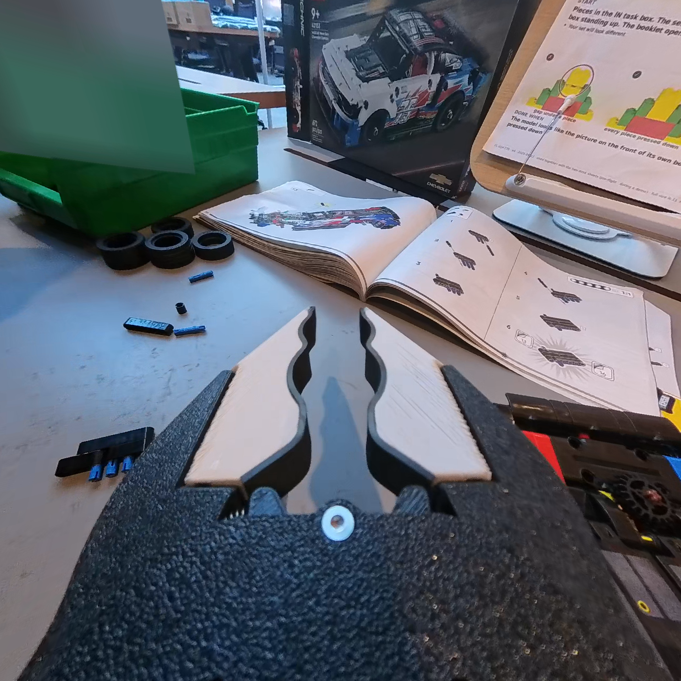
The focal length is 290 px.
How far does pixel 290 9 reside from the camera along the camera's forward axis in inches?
20.82

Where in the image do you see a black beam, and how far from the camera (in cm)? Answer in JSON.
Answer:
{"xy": [147, 327], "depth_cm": 23.5}

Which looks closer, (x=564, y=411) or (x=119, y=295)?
(x=564, y=411)

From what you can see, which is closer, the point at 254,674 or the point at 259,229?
the point at 254,674

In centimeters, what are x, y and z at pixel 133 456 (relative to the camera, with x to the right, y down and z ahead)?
(-12.3, 6.9, 17.0)

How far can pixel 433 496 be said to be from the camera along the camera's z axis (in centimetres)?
6.4

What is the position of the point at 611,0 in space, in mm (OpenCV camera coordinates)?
(278, -348, 293)

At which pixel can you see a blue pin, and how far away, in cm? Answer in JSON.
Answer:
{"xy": [189, 330], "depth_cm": 24.0}

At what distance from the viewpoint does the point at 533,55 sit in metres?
0.330

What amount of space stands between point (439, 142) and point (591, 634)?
1.848ft

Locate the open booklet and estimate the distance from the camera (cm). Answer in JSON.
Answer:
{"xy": [405, 265], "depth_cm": 27.5}

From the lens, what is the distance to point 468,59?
0.383 meters

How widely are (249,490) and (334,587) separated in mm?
27

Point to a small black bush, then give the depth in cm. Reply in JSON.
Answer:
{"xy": [180, 308], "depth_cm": 25.3}

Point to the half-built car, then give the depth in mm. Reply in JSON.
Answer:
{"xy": [608, 479], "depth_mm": 134}

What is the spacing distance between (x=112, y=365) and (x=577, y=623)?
0.272m

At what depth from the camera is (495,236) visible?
1.094 ft

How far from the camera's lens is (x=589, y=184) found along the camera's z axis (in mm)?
319

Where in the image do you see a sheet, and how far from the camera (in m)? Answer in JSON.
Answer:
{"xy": [589, 110], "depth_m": 0.313}

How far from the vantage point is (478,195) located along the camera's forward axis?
51.0 cm

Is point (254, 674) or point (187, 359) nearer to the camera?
point (254, 674)

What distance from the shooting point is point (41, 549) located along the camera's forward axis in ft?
0.461

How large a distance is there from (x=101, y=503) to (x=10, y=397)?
0.112 metres
